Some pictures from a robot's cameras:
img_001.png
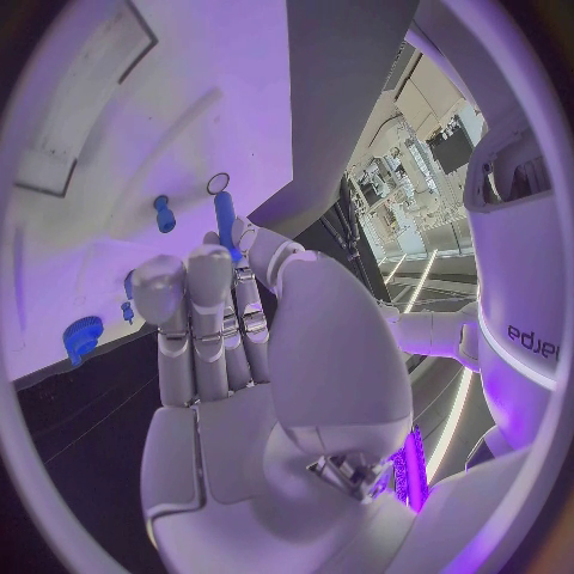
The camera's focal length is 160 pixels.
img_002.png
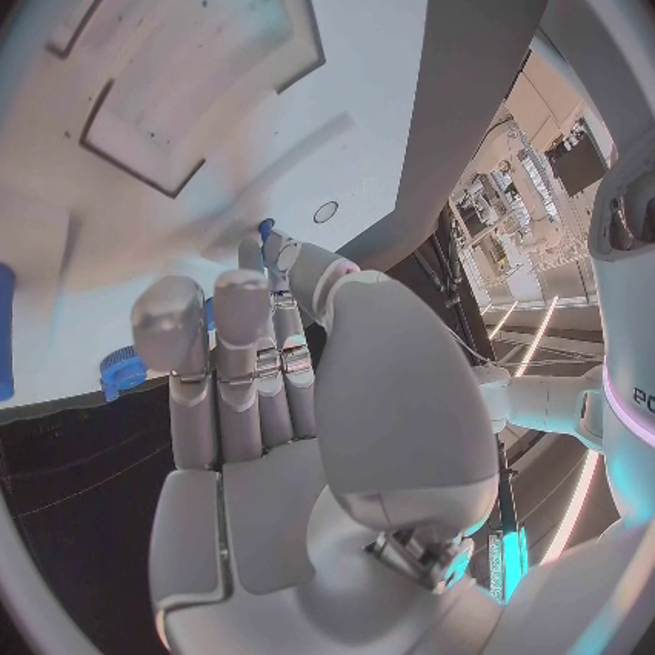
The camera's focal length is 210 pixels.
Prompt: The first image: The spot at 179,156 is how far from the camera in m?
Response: 0.079

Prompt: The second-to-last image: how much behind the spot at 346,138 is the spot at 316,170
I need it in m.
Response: 0.045

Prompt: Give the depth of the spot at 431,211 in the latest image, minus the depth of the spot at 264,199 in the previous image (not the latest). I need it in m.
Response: 0.124

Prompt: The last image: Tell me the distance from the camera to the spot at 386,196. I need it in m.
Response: 0.198

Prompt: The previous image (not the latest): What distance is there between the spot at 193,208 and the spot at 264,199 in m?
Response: 0.116

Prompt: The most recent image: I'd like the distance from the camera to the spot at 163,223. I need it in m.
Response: 0.080

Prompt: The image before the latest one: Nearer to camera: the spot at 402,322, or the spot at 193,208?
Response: spot at 193,208

